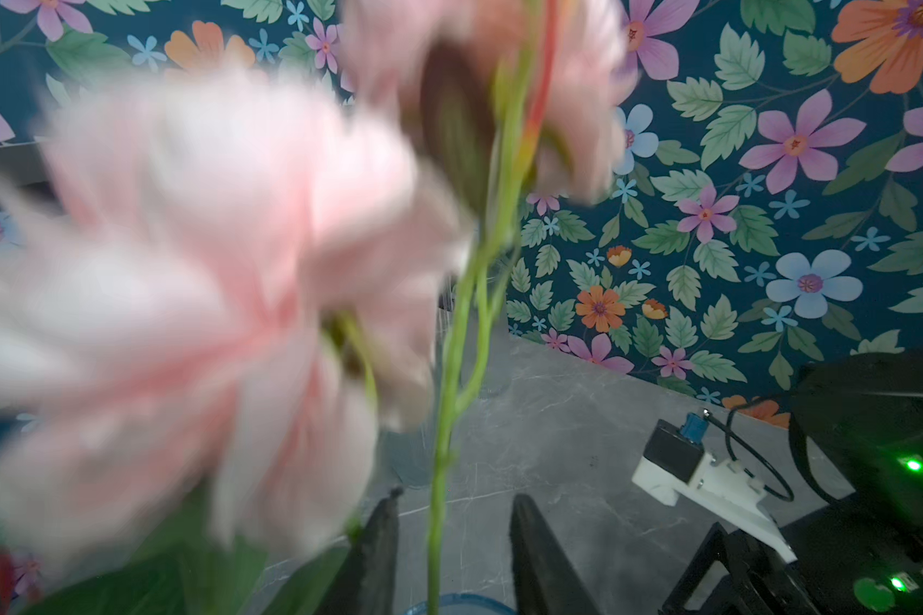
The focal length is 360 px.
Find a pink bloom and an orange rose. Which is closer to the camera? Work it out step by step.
Pink bloom: at (800, 139), depth ≈ 41.6 cm
Orange rose: at (620, 253), depth ≈ 60.1 cm
Depths: 41.6 < 60.1
Closer: pink bloom
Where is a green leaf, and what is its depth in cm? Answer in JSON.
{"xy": [775, 6], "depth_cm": 38.5}
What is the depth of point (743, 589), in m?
0.207
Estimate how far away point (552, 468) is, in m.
0.475
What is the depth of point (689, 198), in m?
0.509
